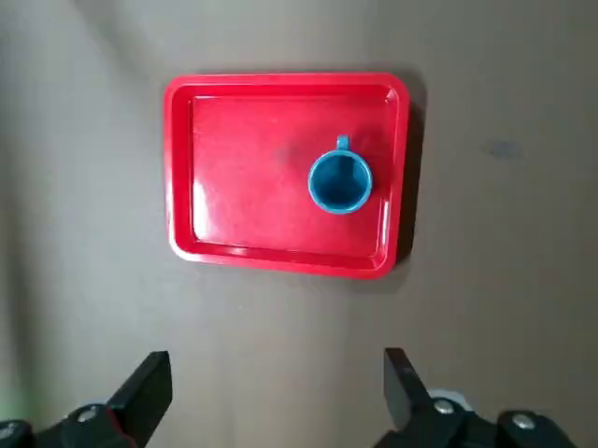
Q: How far must the arm move sideways so the gripper is aligned with the blue cup? No need to be exact.
A: Right by 6 cm
Q: To get my fingers lined up with the red tray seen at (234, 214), which way and how far do I move sideways? No need to be exact.
A: Left by 9 cm
Q: 22 cm forward along the gripper axis — would that still leave it short of the red tray? Answer yes or no.
A: Yes
Q: Is it an upward or downward move in the gripper's image to point at the blue cup?
A: Up
Q: How much further along its pointing direction must the tool tip go to reach the level of the blue cup? No need to be exact.
A: 35 cm
